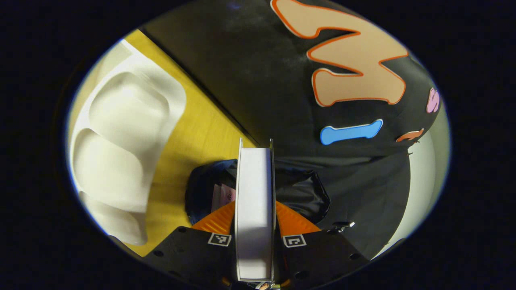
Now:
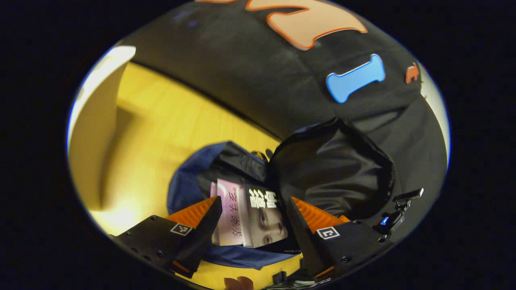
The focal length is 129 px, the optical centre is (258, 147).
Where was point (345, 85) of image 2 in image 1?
[334, 135]
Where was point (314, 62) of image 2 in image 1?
[322, 115]
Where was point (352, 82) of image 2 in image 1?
[342, 135]
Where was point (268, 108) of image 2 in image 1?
[267, 132]
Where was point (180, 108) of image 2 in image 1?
[198, 111]
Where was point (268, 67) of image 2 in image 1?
[286, 111]
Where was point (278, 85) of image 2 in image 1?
[284, 123]
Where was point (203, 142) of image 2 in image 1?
[208, 145]
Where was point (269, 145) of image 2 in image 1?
hidden
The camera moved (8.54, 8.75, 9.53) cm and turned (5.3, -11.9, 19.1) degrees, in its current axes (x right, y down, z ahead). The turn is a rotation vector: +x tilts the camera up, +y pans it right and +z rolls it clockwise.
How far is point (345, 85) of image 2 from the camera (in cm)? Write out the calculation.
Match in image 1: (334, 135)
Lens distortion: too large to triangulate
Depth ≈ 28.1 cm
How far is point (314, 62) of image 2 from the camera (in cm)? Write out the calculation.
Match in image 1: (322, 115)
Lens distortion: too large to triangulate
Depth ≈ 21.7 cm
